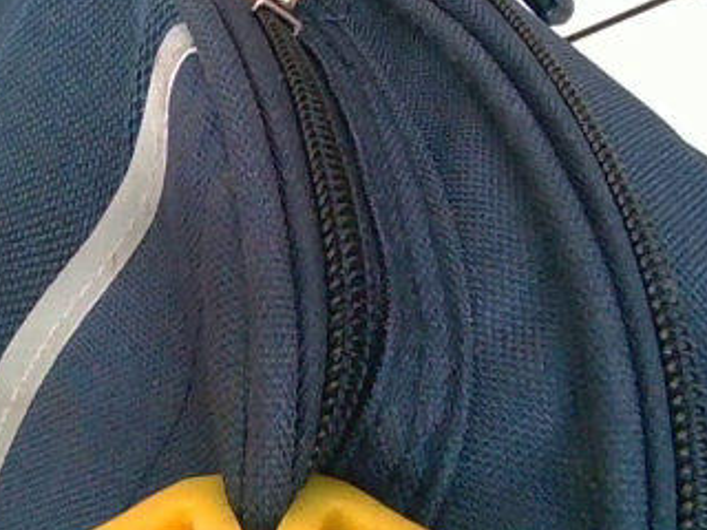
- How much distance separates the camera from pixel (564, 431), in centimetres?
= 9.7
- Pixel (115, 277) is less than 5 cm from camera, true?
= No.
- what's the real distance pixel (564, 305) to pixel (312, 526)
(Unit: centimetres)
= 3.7
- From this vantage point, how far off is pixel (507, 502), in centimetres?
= 9.8
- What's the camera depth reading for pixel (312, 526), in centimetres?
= 8.2
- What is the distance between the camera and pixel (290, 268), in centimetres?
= 8.9
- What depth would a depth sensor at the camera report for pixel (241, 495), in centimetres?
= 8.4
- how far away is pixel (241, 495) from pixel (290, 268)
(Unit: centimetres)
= 2.3
